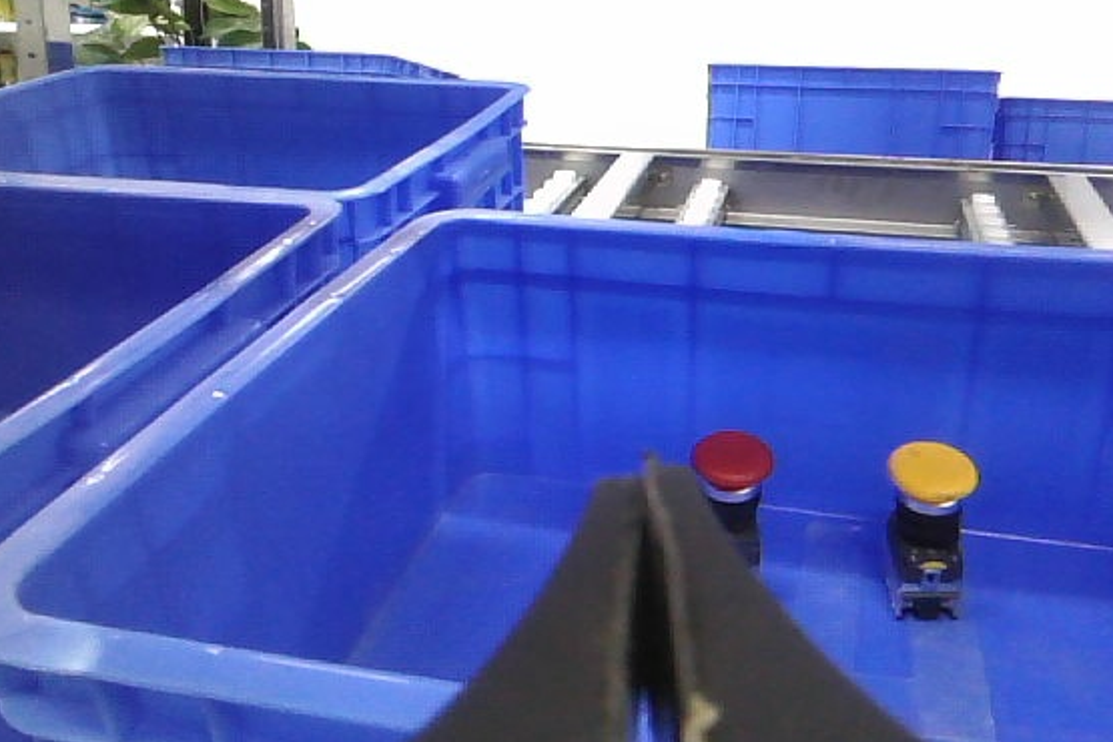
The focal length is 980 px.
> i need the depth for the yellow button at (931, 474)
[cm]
approx. 44.3 centimetres
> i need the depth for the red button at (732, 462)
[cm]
approx. 45.5 centimetres
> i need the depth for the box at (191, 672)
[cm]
approx. 22.7 centimetres
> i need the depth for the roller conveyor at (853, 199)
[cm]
approx. 120.2 centimetres
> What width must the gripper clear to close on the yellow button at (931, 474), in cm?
approx. 3.9 centimetres
